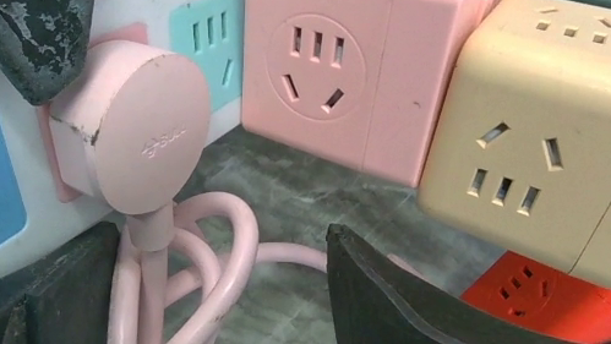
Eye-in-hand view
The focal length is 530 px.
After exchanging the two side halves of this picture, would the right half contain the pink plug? yes
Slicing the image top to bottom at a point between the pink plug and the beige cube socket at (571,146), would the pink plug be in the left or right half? left
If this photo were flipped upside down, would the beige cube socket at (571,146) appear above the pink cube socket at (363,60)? yes
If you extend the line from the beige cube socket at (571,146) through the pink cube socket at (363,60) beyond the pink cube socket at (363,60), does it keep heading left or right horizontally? left
